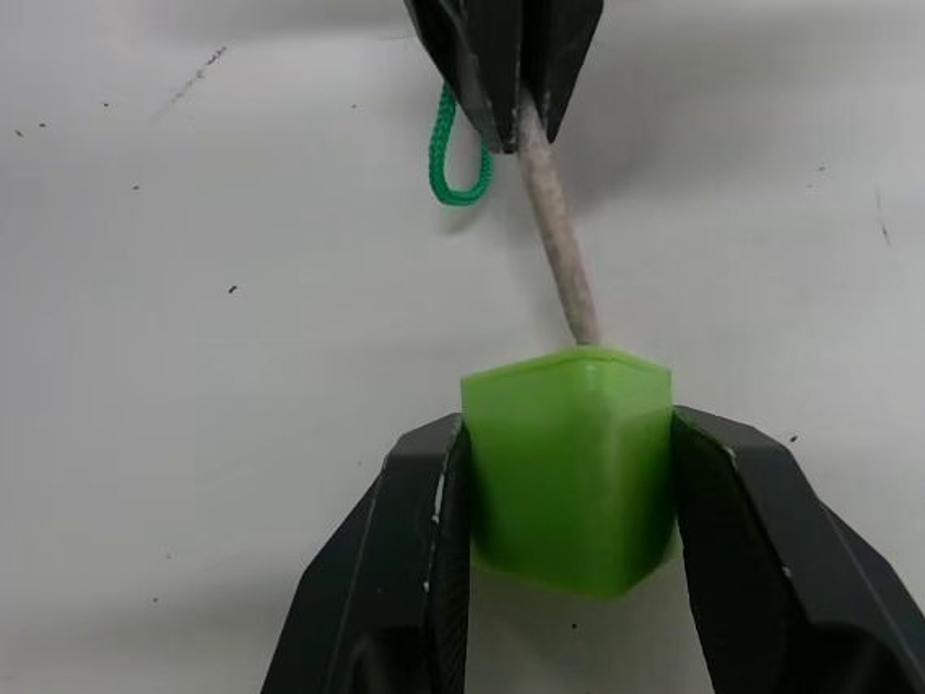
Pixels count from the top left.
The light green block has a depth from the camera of 0.081 metres.
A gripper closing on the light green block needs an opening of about 0.027 metres.
